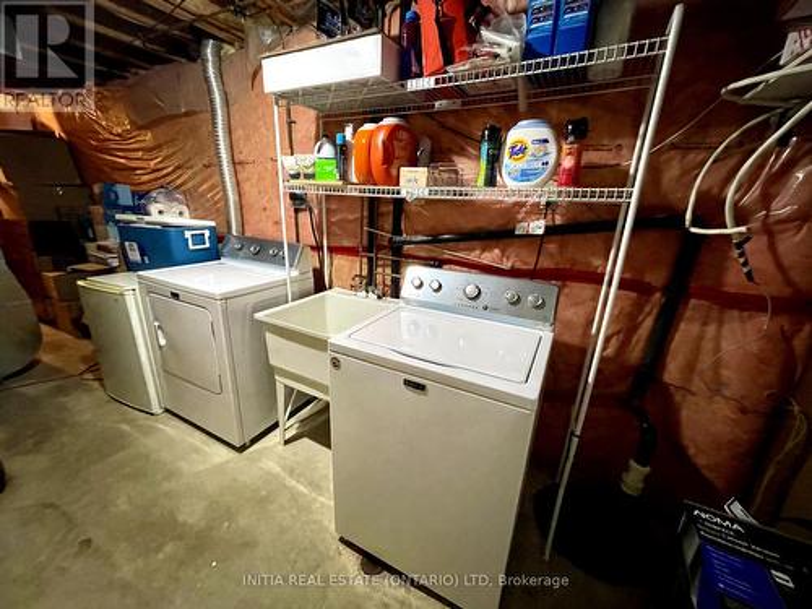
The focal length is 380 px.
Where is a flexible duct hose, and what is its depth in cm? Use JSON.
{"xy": [221, 132], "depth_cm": 215.7}
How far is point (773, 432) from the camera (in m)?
1.34
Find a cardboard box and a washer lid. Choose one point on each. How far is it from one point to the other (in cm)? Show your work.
Cardboard box: pixel (333, 64), depth ≈ 133.7 cm
Washer lid: pixel (455, 341), depth ≈ 125.0 cm
Difference in the image plane ≈ 105.1 cm
Depth difference = 133.7 - 125.0 = 8.7 cm
Straight-line distance = √(difference in the image plane² + depth difference²) = √(105.1² + 8.7²) = 105.5 cm
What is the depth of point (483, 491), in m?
1.08
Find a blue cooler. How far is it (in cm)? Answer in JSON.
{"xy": [166, 241], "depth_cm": 204.3}
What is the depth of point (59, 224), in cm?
299.8
